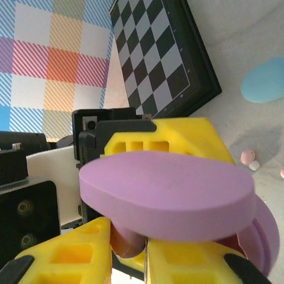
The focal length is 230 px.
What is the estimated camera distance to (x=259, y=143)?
0.971 ft

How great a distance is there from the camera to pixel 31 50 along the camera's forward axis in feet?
1.97

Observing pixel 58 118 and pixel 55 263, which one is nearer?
pixel 55 263

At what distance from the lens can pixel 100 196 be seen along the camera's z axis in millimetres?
65

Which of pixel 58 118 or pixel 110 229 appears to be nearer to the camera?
pixel 110 229

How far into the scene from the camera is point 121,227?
0.08 m

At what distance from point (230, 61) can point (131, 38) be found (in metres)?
0.23

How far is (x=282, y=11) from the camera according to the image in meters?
0.28

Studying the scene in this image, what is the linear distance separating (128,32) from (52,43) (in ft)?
0.85

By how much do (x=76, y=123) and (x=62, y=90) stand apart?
22.50 inches

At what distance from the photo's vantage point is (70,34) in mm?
641

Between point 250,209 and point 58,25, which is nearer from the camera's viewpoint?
point 250,209

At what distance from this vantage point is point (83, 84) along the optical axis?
2.304 feet

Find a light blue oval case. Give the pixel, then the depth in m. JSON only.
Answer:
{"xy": [272, 80], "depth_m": 0.259}

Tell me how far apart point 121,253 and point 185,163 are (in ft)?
0.13

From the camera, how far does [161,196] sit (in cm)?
5.7

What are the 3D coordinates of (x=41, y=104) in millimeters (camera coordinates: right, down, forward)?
(-292, -109, 652)

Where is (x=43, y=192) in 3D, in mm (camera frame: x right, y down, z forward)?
(-53, 27, 121)
